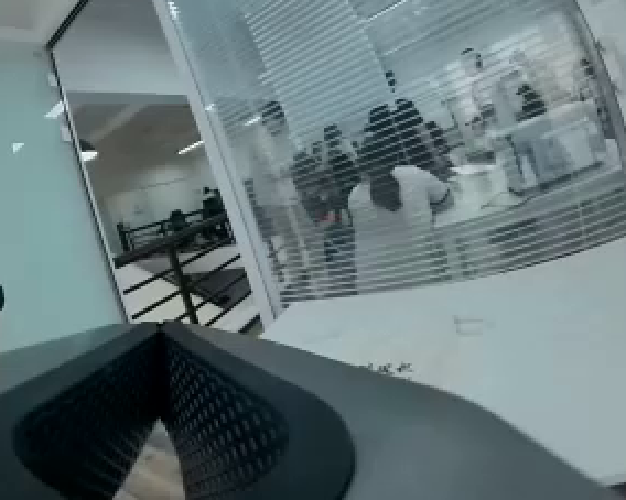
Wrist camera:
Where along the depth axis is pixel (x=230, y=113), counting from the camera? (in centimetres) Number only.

79.9

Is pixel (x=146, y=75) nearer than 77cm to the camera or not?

No

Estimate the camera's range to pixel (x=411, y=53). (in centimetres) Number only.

64.3

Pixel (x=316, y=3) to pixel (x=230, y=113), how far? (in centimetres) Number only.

34.4

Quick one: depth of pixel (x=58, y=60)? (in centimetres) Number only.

99.6

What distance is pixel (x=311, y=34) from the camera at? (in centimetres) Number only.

67.5

